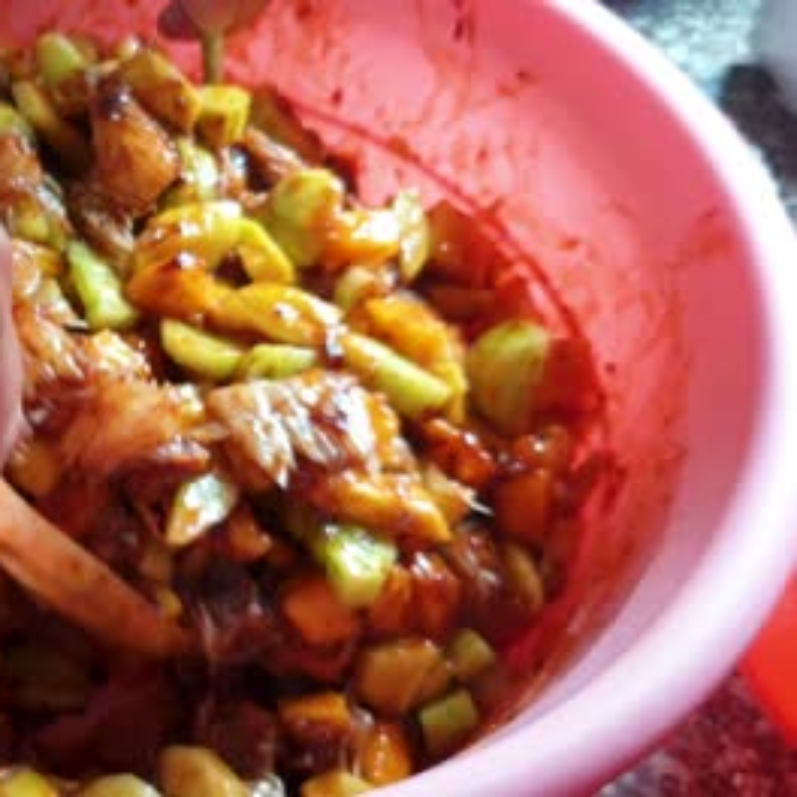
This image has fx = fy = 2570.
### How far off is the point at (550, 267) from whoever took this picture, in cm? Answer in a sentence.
From where the picture was taken, the point at (550, 267) is about 75.7 cm away.

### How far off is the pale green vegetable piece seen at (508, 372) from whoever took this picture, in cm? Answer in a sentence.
From where the picture was taken, the pale green vegetable piece seen at (508, 372) is about 71.3 cm away.

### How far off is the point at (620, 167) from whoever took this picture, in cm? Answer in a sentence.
From where the picture was taken, the point at (620, 167) is about 71.7 cm away.

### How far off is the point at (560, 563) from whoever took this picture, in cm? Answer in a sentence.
From where the picture was taken, the point at (560, 563) is about 69.8 cm away.

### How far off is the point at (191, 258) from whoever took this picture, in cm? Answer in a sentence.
From where the picture was taken, the point at (191, 258) is about 70.0 cm away.

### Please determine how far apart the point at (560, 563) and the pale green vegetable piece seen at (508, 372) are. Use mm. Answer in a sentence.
The actual distance between the point at (560, 563) and the pale green vegetable piece seen at (508, 372) is close to 55 mm.

